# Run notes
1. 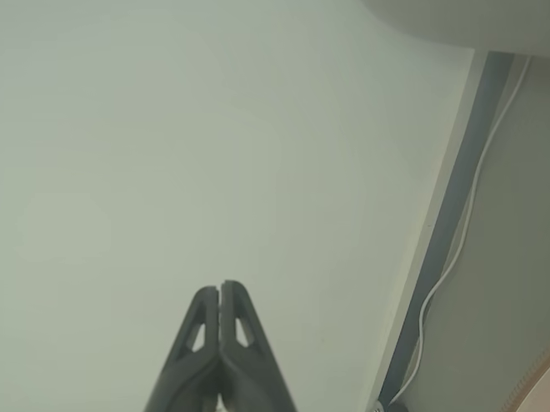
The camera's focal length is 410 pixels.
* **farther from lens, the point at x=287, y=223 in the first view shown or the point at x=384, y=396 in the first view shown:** The point at x=384, y=396 in the first view shown.
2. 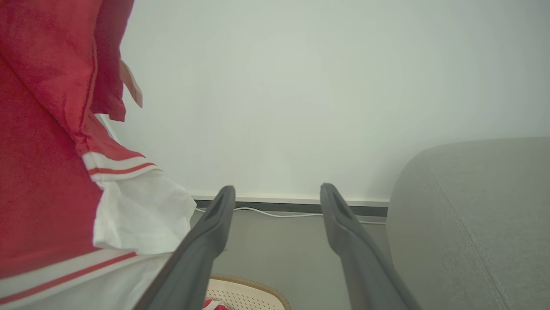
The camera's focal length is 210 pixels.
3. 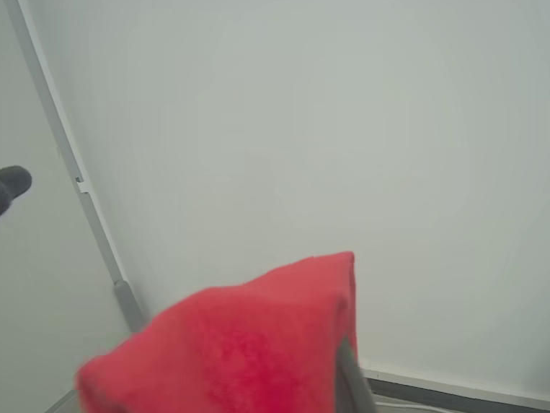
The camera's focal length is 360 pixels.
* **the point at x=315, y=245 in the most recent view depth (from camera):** 65.9 cm.
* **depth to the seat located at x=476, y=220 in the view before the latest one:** 25.6 cm.
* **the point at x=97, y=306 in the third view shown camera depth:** 85.6 cm.
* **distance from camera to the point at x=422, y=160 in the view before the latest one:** 41.2 cm.
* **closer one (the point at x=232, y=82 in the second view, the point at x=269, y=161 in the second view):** The point at x=232, y=82 in the second view.
